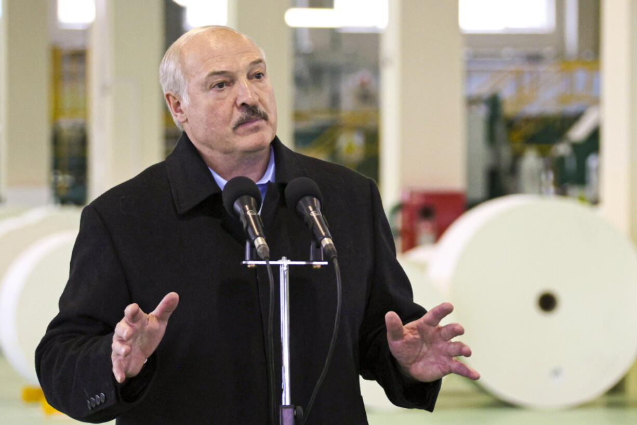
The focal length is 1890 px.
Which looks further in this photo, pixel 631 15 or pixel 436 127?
pixel 436 127

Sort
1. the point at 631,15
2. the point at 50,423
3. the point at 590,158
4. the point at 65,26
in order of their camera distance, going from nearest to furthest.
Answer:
1. the point at 50,423
2. the point at 631,15
3. the point at 590,158
4. the point at 65,26

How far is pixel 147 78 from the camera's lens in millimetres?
23280

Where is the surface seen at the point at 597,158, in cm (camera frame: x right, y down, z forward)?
(439, -85, 2981)

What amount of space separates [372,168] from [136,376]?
3865cm

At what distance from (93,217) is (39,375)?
0.39 metres

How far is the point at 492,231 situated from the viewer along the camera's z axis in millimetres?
11604

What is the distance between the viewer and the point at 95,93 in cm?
2499

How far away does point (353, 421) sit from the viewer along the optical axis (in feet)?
14.8

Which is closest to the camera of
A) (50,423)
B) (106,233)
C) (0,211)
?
(106,233)

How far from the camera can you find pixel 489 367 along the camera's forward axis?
11494 millimetres

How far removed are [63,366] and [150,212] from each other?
511 millimetres

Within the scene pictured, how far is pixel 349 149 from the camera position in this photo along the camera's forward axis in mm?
42764

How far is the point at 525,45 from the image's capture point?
51001mm

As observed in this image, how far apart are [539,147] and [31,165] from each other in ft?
53.1

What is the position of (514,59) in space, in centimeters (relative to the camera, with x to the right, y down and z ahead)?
(519, -406, 5024)

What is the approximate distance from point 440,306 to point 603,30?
11.2 metres

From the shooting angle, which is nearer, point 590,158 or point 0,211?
point 0,211

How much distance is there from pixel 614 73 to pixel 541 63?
3196 centimetres

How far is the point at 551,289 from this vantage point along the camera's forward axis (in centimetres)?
1176

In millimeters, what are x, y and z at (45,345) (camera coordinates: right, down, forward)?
(-628, 307, 4367)

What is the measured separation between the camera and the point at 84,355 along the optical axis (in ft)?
13.5

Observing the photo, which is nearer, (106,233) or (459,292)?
(106,233)
